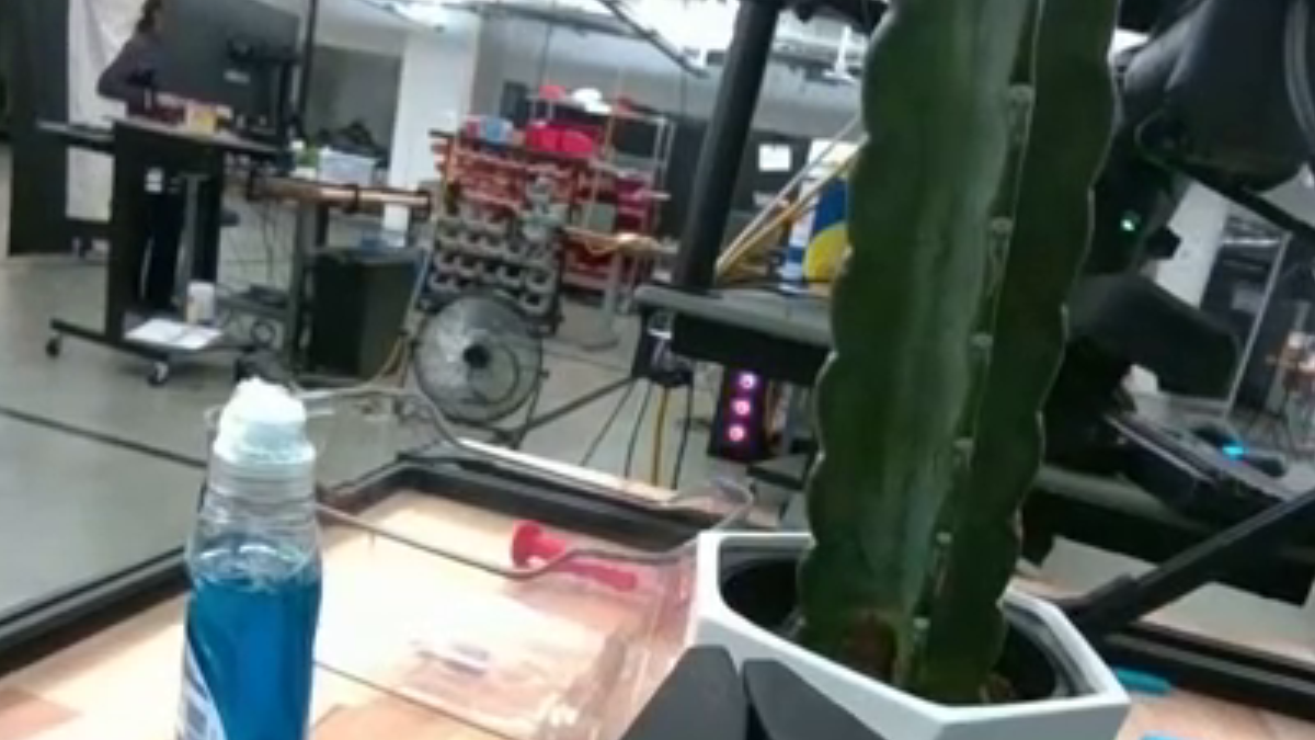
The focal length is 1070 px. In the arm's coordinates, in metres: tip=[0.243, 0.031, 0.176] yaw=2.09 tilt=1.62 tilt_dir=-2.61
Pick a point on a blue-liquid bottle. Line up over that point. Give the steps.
Blue-liquid bottle: at (244, 679)
Where the gripper would land: below the image
Gap right in the image ~ -0.112 m
Gap up in the image ~ 0.183 m
Image right, in the arm's axes = (cos(yaw), sin(yaw)) = (cos(2.09), sin(2.09)) = (-0.496, 0.868)
Image up, in the arm's axes = (-sin(yaw), cos(yaw)) = (-0.868, -0.496)
Move = gap right * image right + gap up * image up = -0.112 * (-0.496, 0.868) + 0.183 * (-0.868, -0.496) = (-0.103, -0.188) m
New position = tip + move = (0.243, 0.031) + (-0.103, -0.188) = (0.140, -0.157) m
Length of the move = sqrt((-0.103)**2 + (-0.188)**2) = 0.214 m
Lined up before the move (within 0.02 m)? 0.214 >= 0.02, so no
